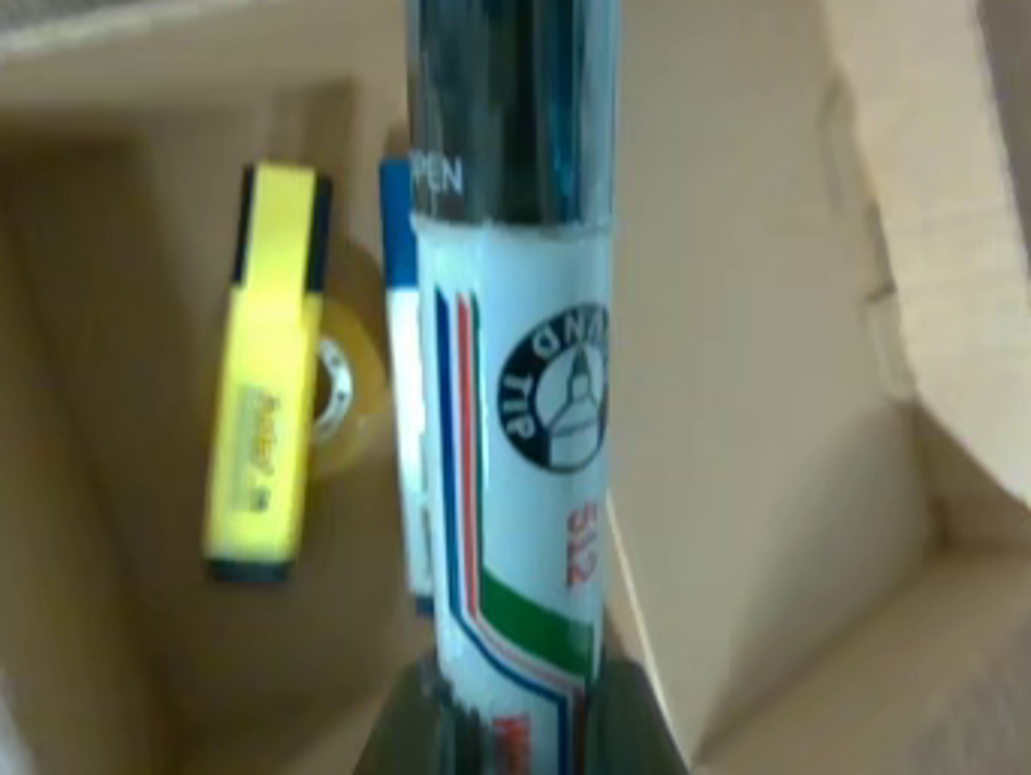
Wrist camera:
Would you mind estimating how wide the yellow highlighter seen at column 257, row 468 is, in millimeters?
Around 24 mm across.
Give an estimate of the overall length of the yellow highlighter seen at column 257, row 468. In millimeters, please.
It's 115 mm long.
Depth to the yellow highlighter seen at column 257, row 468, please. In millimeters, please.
Around 269 mm.
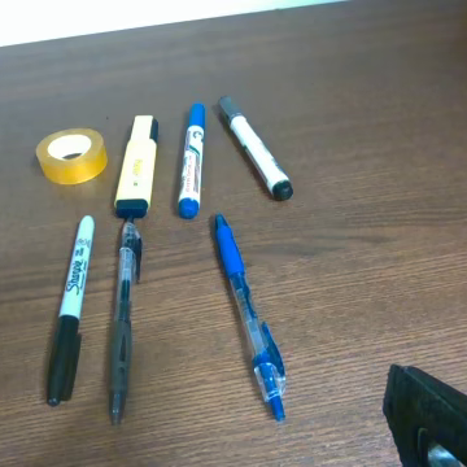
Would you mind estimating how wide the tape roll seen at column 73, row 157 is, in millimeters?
Around 53 mm across.
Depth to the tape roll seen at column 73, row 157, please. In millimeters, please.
Around 353 mm.
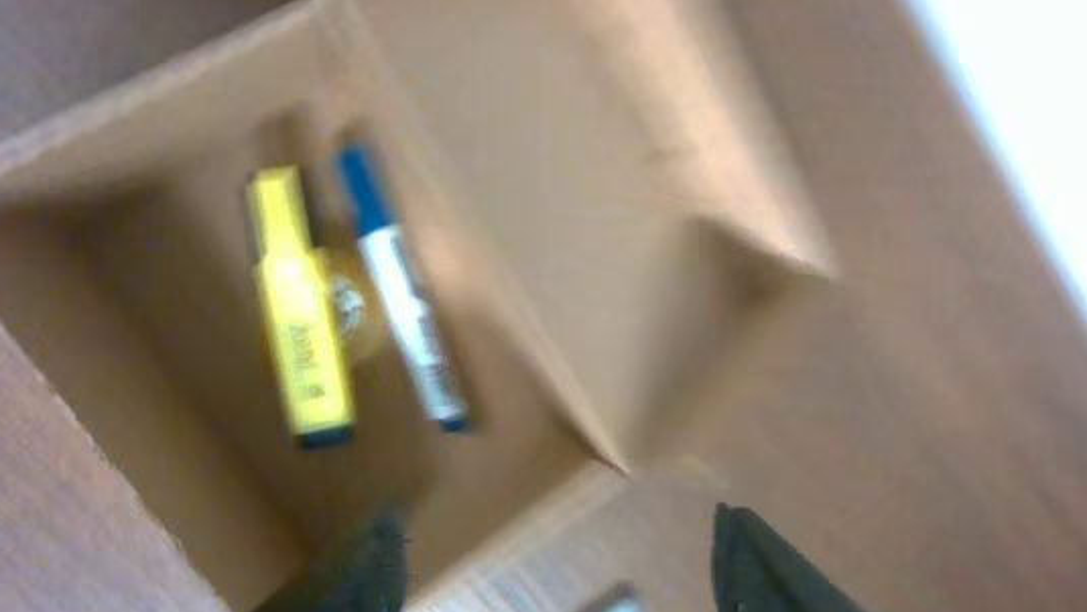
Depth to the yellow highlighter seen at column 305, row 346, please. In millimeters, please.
Around 280 mm.
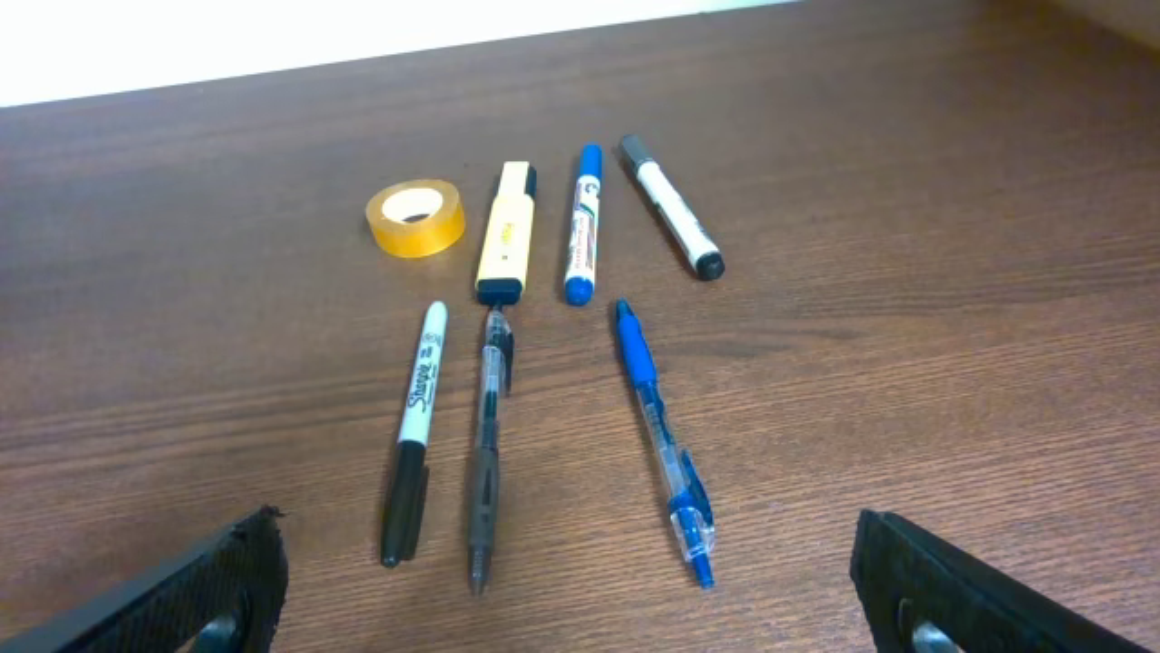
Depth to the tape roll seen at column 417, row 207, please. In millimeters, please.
Around 357 mm.
